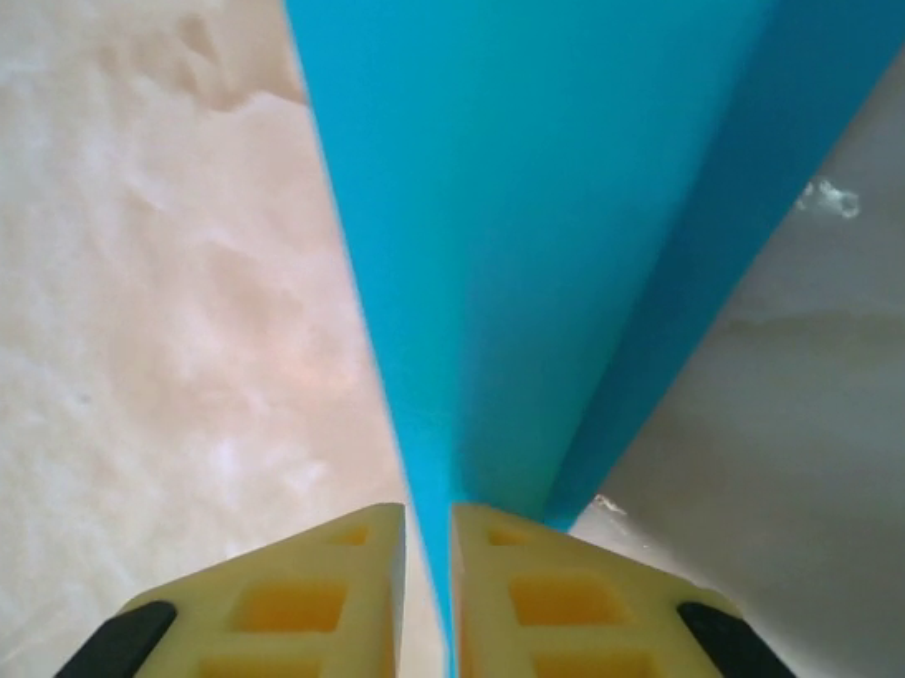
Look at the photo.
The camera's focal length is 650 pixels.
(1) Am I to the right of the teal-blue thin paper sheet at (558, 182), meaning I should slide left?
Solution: nope
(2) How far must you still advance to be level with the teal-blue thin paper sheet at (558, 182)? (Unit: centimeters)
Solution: 2.4
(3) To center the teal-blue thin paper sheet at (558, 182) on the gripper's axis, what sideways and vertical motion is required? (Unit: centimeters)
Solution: right: 1.9 / up: 4.5
